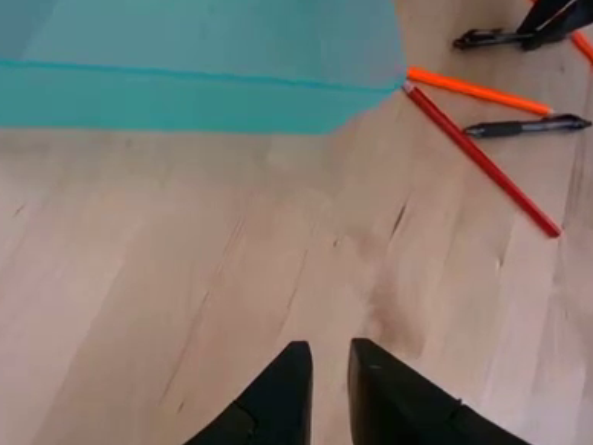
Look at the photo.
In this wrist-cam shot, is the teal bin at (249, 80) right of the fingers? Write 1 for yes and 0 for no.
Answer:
0
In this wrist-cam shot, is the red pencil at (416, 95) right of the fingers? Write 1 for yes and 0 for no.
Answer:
1
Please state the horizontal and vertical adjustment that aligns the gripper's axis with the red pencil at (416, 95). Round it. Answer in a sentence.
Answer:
To line the gripper up with the red pencil at (416, 95) in its own frame, it should move 4 in right and 2 in up.
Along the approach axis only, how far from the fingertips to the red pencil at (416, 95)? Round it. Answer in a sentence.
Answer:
Only counting the approach direction, the red pencil at (416, 95) is forward of the fingertip plane by 11 in.
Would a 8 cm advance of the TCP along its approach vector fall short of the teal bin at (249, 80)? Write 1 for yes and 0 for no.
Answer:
1
